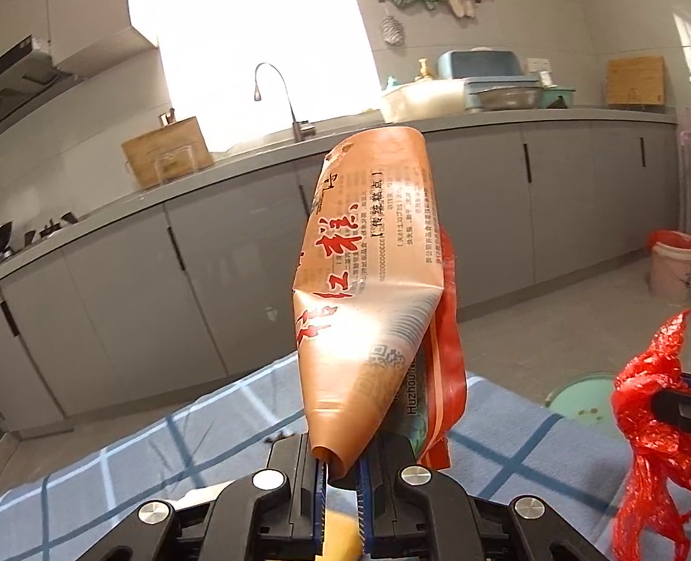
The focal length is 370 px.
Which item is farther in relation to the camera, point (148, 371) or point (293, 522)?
point (148, 371)

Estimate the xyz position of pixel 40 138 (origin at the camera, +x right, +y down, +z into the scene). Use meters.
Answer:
(-1.506, -0.760, 1.296)

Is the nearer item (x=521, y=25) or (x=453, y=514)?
(x=453, y=514)

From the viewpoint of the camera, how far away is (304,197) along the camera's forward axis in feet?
3.70

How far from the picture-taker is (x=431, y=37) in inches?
59.87

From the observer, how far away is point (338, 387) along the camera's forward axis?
0.302 ft

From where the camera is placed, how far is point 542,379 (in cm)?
99.4

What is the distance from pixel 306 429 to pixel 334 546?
16.1 cm

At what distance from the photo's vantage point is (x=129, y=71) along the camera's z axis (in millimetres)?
1321

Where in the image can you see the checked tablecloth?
(38, 522)

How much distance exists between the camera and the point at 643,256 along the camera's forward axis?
1497 millimetres

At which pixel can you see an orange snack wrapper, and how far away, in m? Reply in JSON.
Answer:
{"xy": [369, 293], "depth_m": 0.114}

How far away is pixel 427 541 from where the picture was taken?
0.185ft

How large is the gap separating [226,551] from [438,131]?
1252 mm

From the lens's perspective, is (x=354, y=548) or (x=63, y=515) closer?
(x=354, y=548)

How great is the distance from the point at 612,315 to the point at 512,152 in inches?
28.79

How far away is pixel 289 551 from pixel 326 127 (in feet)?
5.59

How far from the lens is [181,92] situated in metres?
1.41

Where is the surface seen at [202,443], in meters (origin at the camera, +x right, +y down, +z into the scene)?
(-0.154, 0.174, 0.354)
